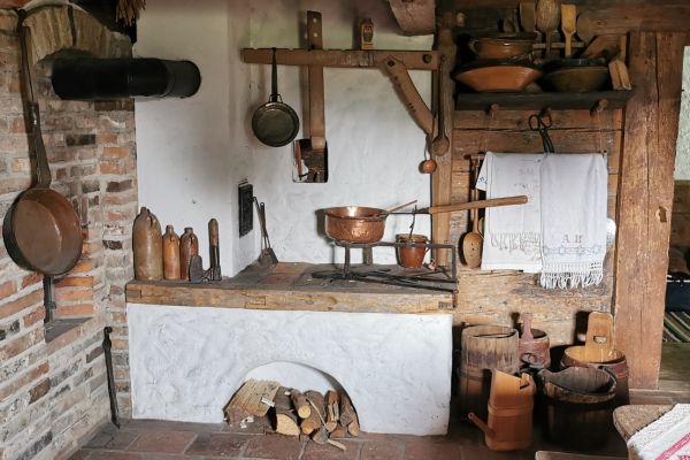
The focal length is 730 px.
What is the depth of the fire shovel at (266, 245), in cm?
408.6
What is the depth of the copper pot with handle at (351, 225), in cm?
367.2
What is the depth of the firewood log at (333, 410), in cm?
370.9
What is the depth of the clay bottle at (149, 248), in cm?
371.5
